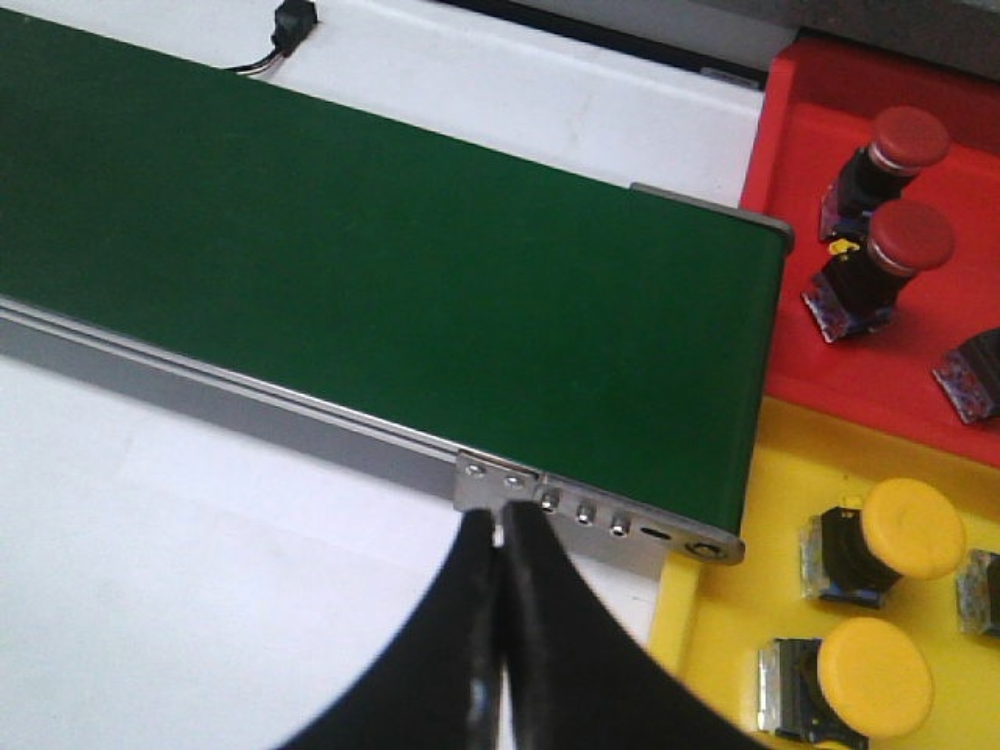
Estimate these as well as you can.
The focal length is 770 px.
In the frame, the yellow tray near (721,613) relative to the red button near (911,233) is on the left.
compared to the yellow tray near (721,613), the yellow button near (877,683) is more to the right in this shot.
For the red tray near (828,86) to be centred across the width of the image, it must move to the left.
Pushing the red tray near (828,86) to the yellow button near (877,683) moves it, in depth from the camera, closer
